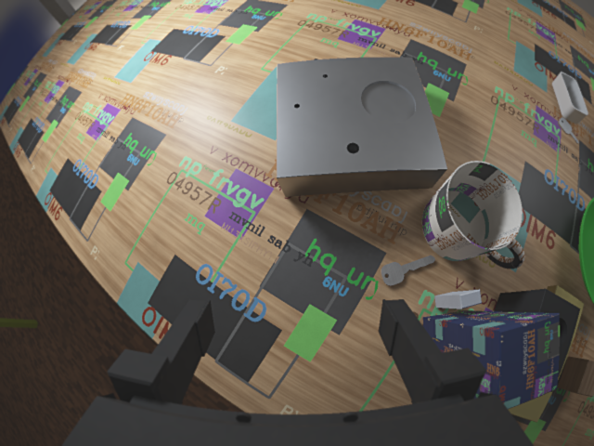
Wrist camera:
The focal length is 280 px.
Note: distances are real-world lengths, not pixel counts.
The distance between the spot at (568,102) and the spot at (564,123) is 32 millimeters.
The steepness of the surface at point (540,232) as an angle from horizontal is 0°.
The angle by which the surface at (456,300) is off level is 89°.
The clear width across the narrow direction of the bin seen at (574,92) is 35 millimeters.
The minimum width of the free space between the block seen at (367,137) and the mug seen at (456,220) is 7 millimeters.
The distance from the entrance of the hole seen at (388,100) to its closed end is 3 millimeters.
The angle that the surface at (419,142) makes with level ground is 0°.
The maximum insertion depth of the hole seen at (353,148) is 12 millimeters.
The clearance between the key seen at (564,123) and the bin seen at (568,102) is 6 millimeters.
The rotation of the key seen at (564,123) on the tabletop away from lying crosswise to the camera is 57°.
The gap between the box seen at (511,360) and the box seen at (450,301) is 7 millimeters.
